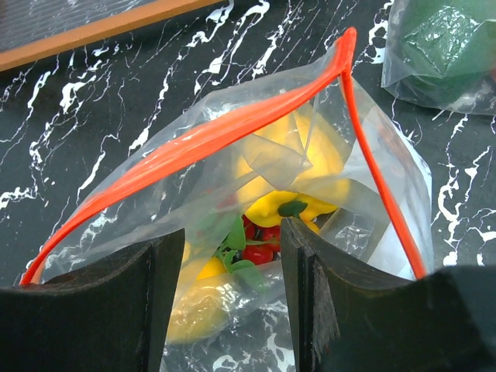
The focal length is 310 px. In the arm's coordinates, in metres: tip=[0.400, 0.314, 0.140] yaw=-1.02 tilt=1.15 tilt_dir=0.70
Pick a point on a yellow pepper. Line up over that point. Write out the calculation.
Yellow pepper: at (257, 213)
Where the gripper would land: (271, 238)
Error right in the image ≈ -0.003 m
Error up in the image ≈ 0.016 m
Image right, in the arm's axes = (cos(yaw), sin(yaw)) = (cos(-1.02), sin(-1.02)) = (0.523, -0.852)
Image up, in the arm's axes = (-sin(yaw), cos(yaw)) = (0.852, 0.523)
Move = error right · image right + error up · image up = -0.003 · (0.523, -0.852) + 0.016 · (0.852, 0.523) = (0.012, 0.011) m
Target = tip + move = (0.400, 0.314) + (0.012, 0.011) = (0.412, 0.325) m
Length of the move = √(0.012² + 0.011²) = 0.016 m
Lined up before moving (within 0.02 m)? 0.016 < 0.02, so yes
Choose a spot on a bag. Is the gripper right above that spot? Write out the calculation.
Bag: at (439, 57)
Where the gripper would land: (271, 238)
Error right in the image ≈ 0.122 m
Error up in the image ≈ 0.111 m
Image right, in the arm's axes = (cos(yaw), sin(yaw)) = (cos(-1.02), sin(-1.02)) = (0.523, -0.852)
Image up, in the arm's axes = (-sin(yaw), cos(yaw)) = (0.852, 0.523)
Move = error right · image right + error up · image up = 0.122 · (0.523, -0.852) + 0.111 · (0.852, 0.523) = (0.158, -0.046) m
Target = tip + move = (0.400, 0.314) + (0.158, -0.046) = (0.558, 0.268) m
Length of the move = √(0.158² + (-0.046)²) = 0.165 m
Lined up (within 0.02 m)? 0.165 ≥ 0.02, so no
